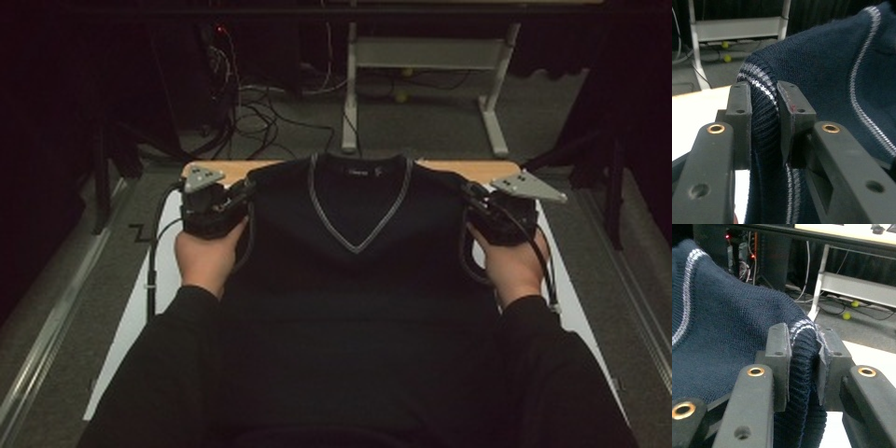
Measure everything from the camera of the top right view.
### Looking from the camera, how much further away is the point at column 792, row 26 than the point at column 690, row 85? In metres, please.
0.77

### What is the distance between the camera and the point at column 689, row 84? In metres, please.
1.40

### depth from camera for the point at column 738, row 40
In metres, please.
2.00

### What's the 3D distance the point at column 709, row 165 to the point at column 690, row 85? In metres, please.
1.51

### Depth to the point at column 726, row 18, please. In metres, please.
1.61

